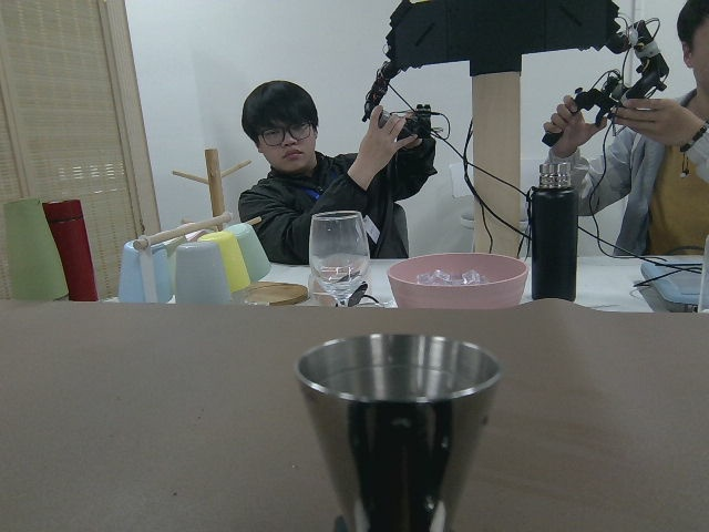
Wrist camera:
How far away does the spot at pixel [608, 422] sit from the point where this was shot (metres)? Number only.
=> 0.312
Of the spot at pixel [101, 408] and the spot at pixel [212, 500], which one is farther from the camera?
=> spot at pixel [101, 408]
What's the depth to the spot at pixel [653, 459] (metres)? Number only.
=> 0.275
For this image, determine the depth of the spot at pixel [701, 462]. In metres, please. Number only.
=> 0.269
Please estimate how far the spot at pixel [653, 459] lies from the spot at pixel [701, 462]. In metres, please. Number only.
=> 0.023
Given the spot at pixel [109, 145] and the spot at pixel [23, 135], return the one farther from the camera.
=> spot at pixel [109, 145]
